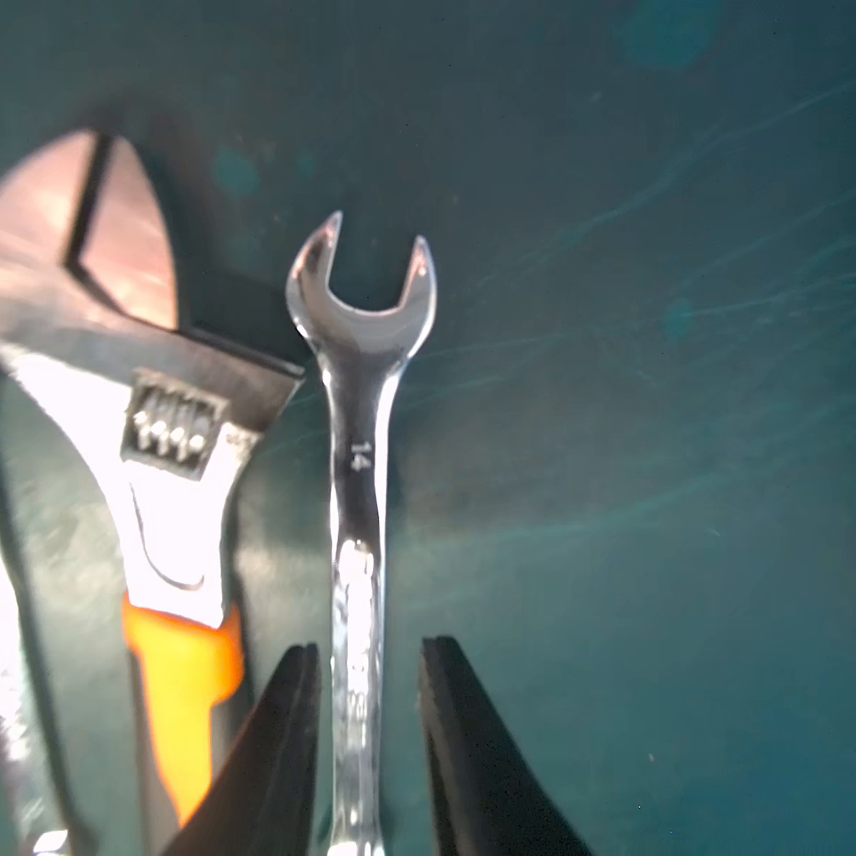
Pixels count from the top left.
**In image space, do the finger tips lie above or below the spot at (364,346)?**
The finger tips appear below the spot at (364,346) in the picture.

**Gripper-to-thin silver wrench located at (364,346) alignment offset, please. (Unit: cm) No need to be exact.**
Move 0 cm to the right and 6 cm up.

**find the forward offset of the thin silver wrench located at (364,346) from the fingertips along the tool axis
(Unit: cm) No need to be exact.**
3 cm ahead.

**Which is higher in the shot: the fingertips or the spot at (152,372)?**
In the shot, the spot at (152,372) appears higher than the fingertips.

